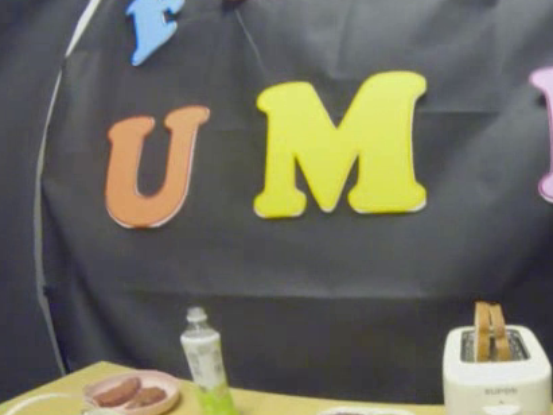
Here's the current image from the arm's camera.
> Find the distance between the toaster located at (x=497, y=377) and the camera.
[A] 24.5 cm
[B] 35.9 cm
B
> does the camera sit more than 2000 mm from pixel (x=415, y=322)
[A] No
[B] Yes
A
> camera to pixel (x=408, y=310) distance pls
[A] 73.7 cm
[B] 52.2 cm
A
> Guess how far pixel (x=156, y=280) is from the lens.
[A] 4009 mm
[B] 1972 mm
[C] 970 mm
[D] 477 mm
C
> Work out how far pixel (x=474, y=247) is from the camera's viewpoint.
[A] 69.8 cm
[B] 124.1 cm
A
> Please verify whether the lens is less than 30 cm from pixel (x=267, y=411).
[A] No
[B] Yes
A
